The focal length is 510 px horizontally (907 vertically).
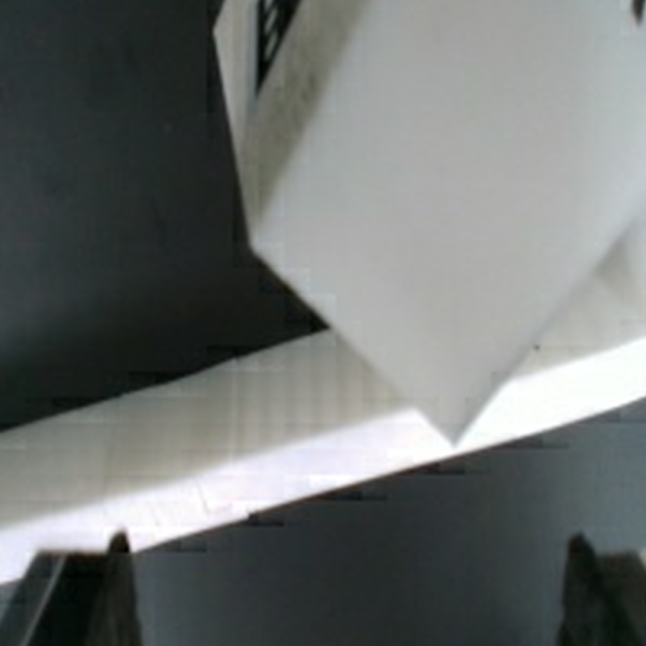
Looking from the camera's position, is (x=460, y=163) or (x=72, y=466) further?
(x=72, y=466)

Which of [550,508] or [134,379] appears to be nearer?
[134,379]

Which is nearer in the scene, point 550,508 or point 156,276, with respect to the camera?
point 156,276

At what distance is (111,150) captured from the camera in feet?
0.556

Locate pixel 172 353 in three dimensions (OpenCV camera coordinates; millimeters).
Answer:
(-61, 7, 208)

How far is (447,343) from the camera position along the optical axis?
6.4 centimetres

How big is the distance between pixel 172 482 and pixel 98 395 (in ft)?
0.156

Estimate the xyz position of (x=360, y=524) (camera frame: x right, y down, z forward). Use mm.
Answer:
(19, 59, 264)

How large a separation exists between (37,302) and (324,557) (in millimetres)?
155

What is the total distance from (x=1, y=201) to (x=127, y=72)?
0.056m

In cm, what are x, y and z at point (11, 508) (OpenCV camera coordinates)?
(-12.3, 4.1, 20.0)

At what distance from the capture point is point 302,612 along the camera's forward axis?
29.5cm

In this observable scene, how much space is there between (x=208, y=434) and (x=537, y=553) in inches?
7.49

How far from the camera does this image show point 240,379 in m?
0.207

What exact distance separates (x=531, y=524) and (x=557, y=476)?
0.079ft

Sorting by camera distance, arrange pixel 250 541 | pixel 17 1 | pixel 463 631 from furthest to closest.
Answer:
pixel 463 631 → pixel 250 541 → pixel 17 1

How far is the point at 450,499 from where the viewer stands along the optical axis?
25.9 cm

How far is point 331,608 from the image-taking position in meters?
0.296

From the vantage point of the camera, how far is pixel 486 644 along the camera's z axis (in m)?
0.324

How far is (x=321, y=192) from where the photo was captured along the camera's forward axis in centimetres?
5.4

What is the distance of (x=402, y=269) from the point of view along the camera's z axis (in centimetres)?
5.9

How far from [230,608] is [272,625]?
0.026m

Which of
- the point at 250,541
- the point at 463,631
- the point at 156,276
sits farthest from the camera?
the point at 463,631
